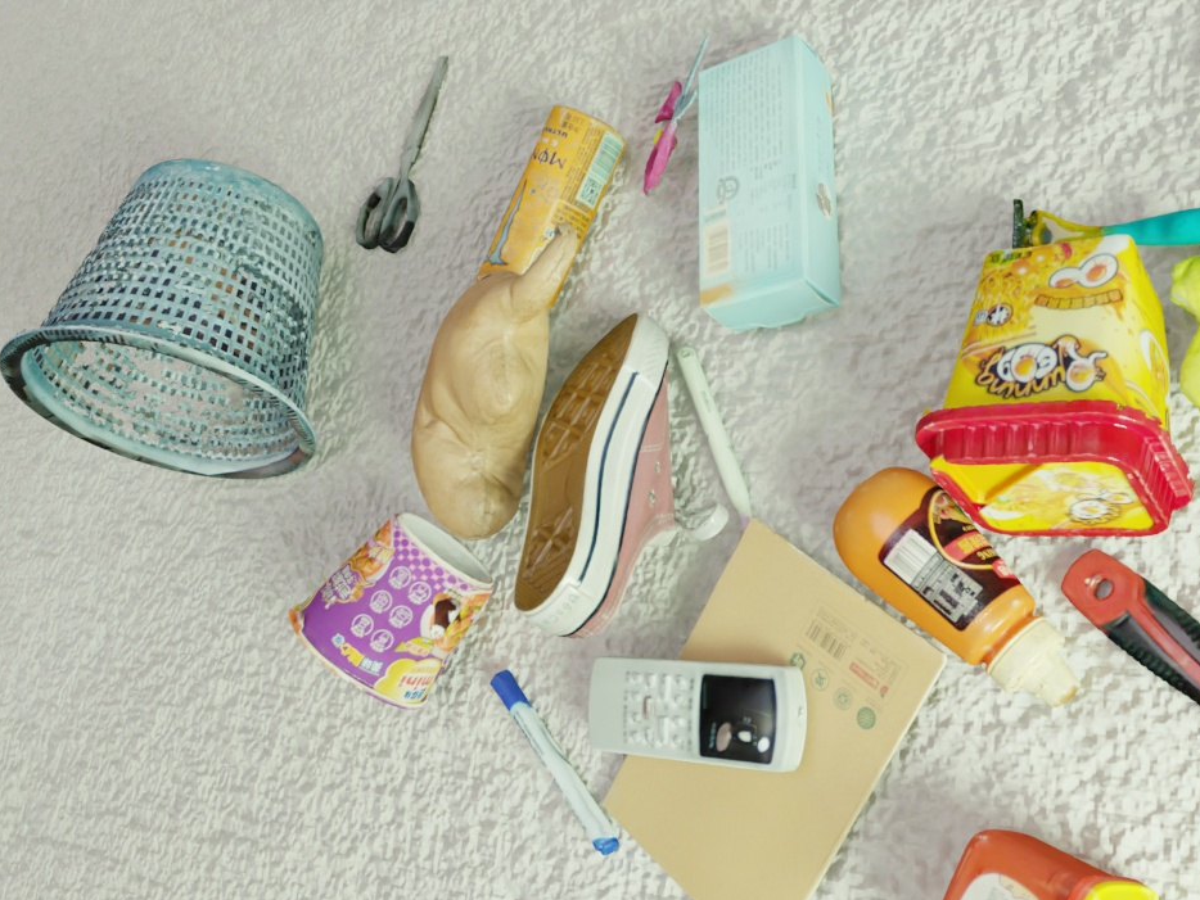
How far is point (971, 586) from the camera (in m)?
0.577
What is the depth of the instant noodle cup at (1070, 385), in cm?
58.4
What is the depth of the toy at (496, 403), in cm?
76.4
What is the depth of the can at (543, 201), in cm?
83.7
